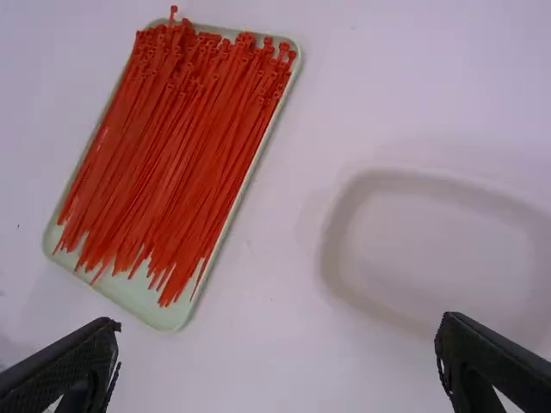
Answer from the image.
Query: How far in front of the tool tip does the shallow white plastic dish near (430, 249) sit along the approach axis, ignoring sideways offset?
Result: Approx. 0.193 m.
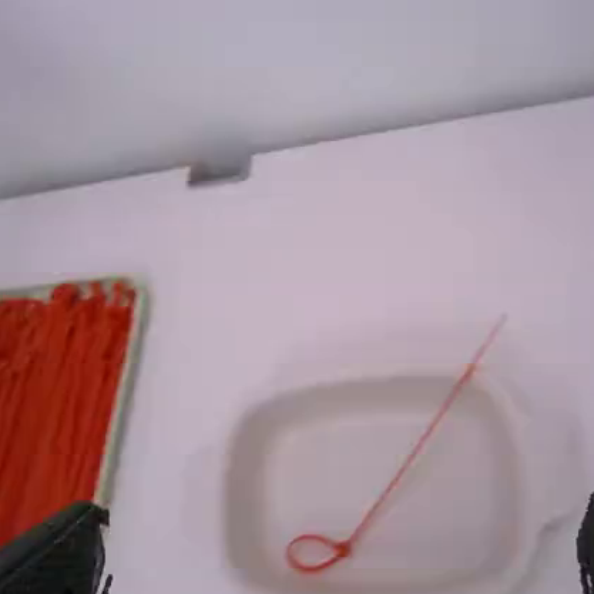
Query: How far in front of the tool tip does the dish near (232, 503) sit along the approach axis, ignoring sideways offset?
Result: Approx. 0.202 m.
